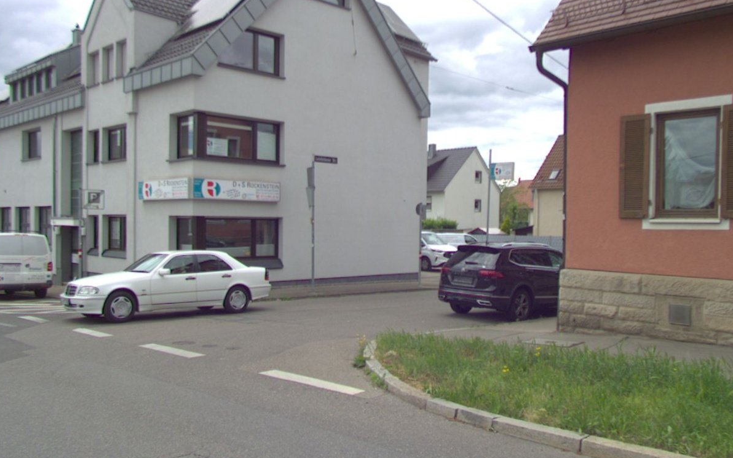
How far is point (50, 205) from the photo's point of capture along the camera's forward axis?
2467cm

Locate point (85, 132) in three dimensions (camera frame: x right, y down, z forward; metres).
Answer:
(-10.35, -3.45, 22.43)

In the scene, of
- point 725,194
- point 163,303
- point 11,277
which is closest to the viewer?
point 725,194

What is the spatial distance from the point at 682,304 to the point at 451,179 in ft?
153

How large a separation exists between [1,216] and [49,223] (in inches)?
233

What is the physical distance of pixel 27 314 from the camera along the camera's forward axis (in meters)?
12.8

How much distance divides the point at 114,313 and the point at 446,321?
6.54 metres

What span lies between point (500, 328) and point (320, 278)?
11.1 m

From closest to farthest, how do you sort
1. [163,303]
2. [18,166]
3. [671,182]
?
[671,182] < [163,303] < [18,166]

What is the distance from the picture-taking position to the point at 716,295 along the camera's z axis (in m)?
8.43

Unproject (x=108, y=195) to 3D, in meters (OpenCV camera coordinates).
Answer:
(-8.95, -1.11, 21.19)

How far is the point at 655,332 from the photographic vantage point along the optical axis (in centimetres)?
899

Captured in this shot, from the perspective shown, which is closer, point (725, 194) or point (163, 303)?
point (725, 194)

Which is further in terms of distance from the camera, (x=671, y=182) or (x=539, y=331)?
(x=539, y=331)

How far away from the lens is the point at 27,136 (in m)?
27.2

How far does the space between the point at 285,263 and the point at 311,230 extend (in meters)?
1.46

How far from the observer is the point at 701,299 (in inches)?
337

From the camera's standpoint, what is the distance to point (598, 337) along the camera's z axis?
29.7ft

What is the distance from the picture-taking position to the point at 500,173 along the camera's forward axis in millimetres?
29800

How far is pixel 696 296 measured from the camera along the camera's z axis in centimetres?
863

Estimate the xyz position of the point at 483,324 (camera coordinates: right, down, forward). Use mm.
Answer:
(2109, 1701, 11171)

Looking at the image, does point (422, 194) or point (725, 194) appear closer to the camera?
point (725, 194)

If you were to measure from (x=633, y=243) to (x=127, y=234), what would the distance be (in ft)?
52.8
